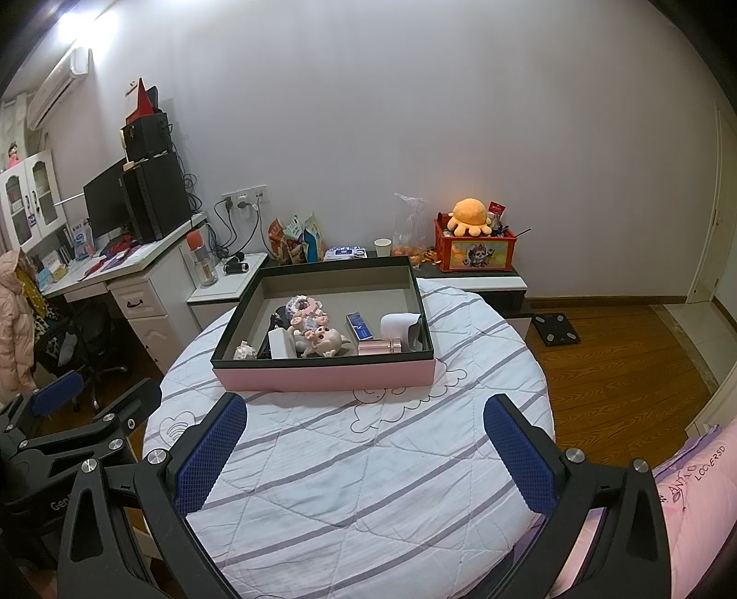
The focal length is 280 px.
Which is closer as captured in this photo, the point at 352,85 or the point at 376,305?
the point at 376,305

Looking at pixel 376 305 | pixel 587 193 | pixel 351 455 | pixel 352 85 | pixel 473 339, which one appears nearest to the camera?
pixel 351 455

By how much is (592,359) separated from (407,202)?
125.6 centimetres

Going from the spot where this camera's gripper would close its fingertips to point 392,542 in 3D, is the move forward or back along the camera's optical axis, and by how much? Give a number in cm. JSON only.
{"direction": "forward", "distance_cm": 6.5}

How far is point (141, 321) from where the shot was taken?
0.993 meters

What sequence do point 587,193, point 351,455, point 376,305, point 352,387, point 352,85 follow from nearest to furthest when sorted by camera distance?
point 351,455 < point 352,387 < point 376,305 < point 352,85 < point 587,193

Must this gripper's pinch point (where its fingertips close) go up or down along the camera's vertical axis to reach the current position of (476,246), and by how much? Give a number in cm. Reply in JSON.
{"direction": "up", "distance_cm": 31.8}

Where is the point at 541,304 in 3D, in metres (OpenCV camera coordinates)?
(1.084, -0.067, 1.484)

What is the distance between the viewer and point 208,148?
1.045 m

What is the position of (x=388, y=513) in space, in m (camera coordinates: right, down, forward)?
(0.024, 0.185, 0.219)

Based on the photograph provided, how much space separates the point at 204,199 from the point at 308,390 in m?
1.333

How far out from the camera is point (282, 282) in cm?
51.8

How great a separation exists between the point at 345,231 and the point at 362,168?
31.2 centimetres

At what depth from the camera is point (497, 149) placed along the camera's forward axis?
1.000 m

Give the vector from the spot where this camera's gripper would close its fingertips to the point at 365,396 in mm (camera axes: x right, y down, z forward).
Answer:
(2, 62, 210)

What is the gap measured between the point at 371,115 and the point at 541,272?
1191 millimetres

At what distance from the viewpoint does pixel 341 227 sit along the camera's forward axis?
4.234 feet

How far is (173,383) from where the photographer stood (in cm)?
36.8

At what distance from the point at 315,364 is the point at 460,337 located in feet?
0.695

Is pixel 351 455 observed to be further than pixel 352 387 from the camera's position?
No

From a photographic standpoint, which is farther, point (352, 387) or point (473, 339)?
point (473, 339)

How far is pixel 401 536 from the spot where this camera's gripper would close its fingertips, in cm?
18.0

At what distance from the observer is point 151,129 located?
2.536ft

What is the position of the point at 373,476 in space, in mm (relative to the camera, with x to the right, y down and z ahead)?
(10, 162, 254)

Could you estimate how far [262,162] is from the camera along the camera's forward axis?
3.630 ft

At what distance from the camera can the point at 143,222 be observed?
36.21 inches

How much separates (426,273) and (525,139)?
2.650 ft
